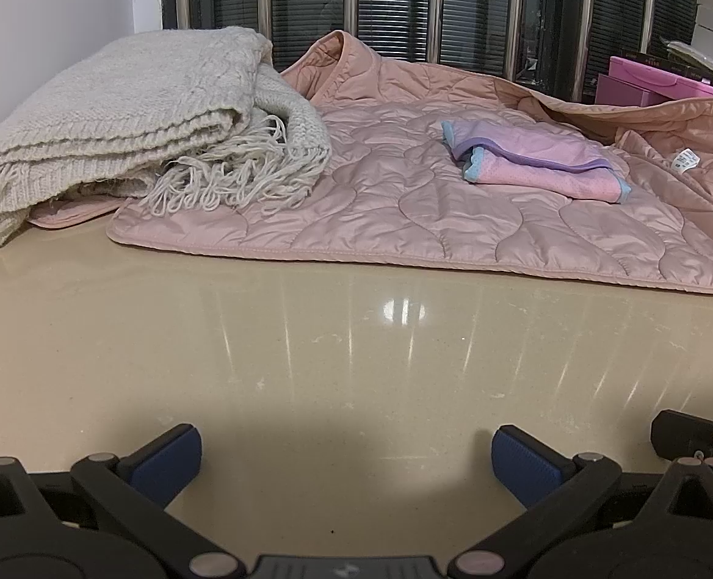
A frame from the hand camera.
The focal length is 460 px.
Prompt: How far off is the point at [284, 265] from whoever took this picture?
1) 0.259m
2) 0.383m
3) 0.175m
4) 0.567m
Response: 1)

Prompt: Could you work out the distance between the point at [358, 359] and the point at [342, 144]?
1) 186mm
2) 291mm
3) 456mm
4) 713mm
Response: 2)

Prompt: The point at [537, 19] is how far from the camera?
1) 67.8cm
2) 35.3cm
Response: 1)

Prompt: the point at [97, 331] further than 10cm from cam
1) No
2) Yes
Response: 2)

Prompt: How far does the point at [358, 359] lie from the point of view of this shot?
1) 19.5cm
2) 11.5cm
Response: 1)

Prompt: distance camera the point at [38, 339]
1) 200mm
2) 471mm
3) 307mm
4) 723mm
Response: 1)

